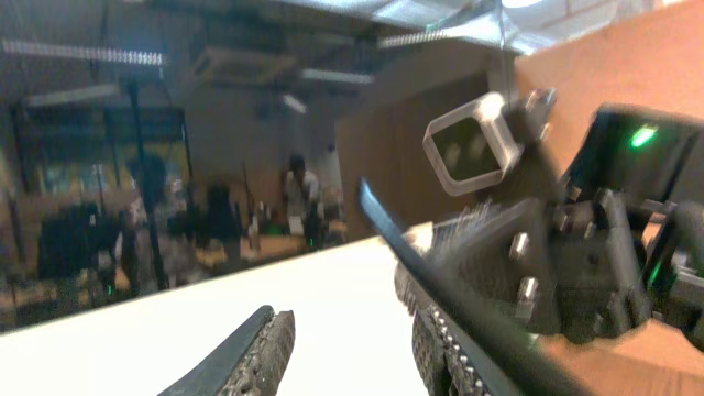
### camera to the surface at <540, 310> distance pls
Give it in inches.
Roughly 6.6 inches.

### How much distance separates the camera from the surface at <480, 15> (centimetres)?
Roughly 342.2 centimetres.

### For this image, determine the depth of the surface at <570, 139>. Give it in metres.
Roughly 0.884 metres.

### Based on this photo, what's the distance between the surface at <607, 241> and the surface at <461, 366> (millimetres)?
Roughly 138 millimetres.

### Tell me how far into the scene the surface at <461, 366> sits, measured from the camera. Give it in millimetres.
Roughly 70 millimetres.

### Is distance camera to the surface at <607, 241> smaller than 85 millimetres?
No.

